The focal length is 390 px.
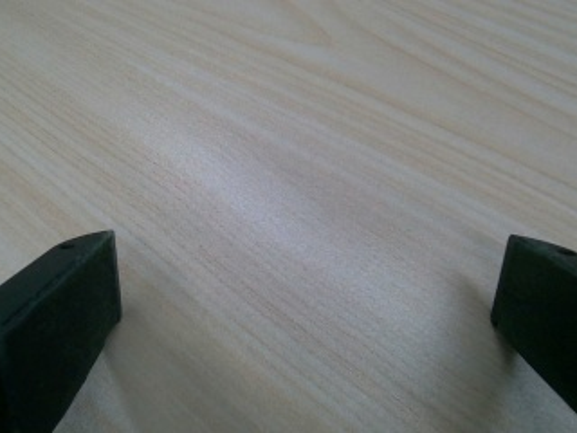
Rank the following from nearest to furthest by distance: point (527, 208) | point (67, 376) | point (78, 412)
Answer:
point (67, 376), point (78, 412), point (527, 208)

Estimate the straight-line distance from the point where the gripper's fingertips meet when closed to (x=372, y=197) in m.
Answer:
0.03

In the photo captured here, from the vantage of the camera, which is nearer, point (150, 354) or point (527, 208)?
point (150, 354)

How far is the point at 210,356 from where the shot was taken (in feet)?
0.30

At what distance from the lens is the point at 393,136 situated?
125 millimetres

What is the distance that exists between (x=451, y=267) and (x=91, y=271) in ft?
0.28

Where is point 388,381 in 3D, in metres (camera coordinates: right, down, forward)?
(0.023, 0.038, 0.092)

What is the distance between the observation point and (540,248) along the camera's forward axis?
0.07 metres

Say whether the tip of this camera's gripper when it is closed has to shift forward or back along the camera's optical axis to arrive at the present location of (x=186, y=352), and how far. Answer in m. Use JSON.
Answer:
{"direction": "back", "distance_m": 0.021}

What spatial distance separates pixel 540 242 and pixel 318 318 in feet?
0.16

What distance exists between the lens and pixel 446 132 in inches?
5.00

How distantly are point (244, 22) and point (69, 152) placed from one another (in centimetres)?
8.0

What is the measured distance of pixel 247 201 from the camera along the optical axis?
112mm

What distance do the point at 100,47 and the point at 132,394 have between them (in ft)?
0.39

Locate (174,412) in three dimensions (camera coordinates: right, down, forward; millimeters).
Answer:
(-26, 44, 86)

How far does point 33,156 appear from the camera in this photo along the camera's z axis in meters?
0.12

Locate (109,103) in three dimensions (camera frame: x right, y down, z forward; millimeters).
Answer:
(-60, -37, 126)

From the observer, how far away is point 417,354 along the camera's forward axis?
95 mm

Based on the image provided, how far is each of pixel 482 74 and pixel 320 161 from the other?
0.07 metres

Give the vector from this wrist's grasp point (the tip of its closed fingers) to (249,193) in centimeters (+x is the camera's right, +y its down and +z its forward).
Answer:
(-1.4, -1.3, 0.0)

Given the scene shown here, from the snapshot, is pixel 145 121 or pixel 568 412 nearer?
pixel 568 412

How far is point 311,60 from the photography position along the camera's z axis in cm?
13.9

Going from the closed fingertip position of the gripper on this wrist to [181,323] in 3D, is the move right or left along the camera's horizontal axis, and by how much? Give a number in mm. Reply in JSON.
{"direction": "left", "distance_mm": 29}

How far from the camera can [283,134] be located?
0.405 ft

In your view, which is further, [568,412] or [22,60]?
[22,60]

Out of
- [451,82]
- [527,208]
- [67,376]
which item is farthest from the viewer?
[451,82]

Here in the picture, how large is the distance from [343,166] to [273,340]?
5.5 cm
